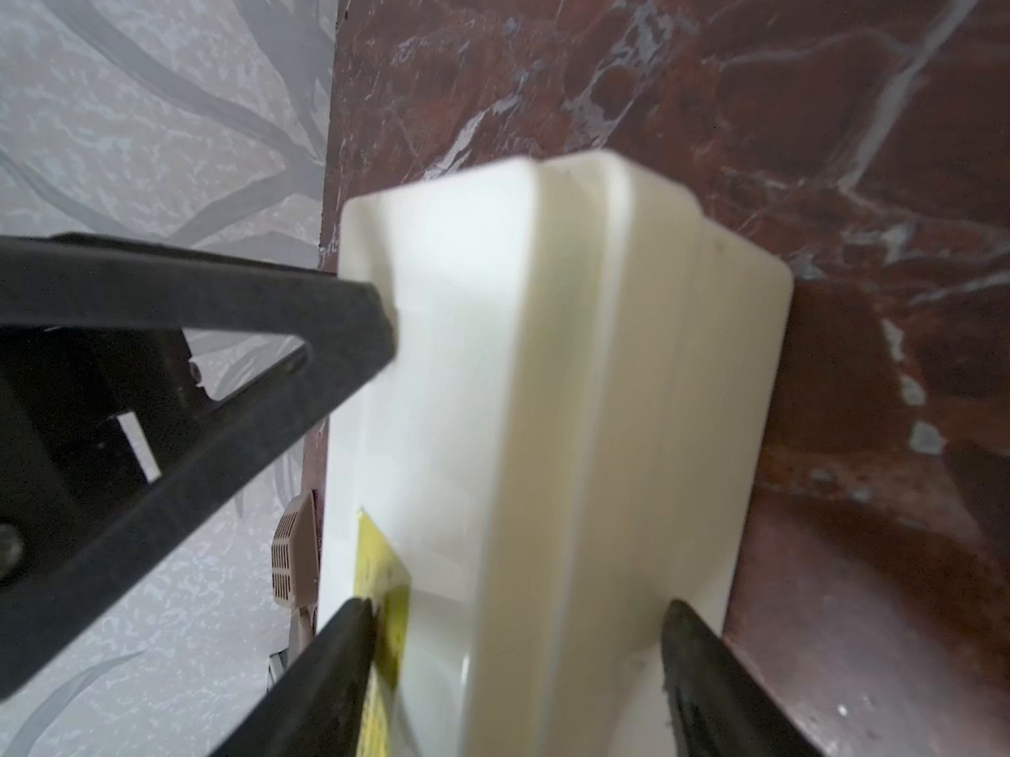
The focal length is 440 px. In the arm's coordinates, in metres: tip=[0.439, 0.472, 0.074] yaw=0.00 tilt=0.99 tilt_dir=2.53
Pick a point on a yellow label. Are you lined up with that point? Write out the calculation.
Yellow label: pixel (384, 583)
Spot straight below the gripper: (514, 617)
Offset right in the image ≈ -0.014 m
Offset up in the image ≈ 0.009 m
Image right, in the arm's axes = (cos(yaw), sin(yaw)) = (cos(0.00), sin(0.00)) = (1.000, 0.000)
Image up, in the arm's axes = (-sin(yaw), cos(yaw)) = (0.000, 1.000)
Move = offset right × image right + offset up × image up = -0.014 × (1.000, 0.000) + 0.009 × (0.000, 1.000) = (-0.014, 0.009) m
New position = tip + move = (0.439, 0.472) + (-0.014, 0.009) = (0.425, 0.481) m
Distance to move = √((-0.014)² + 0.009²) = 0.017 m
Lined up (within 0.02 m)? 0.017 < 0.02, so yes
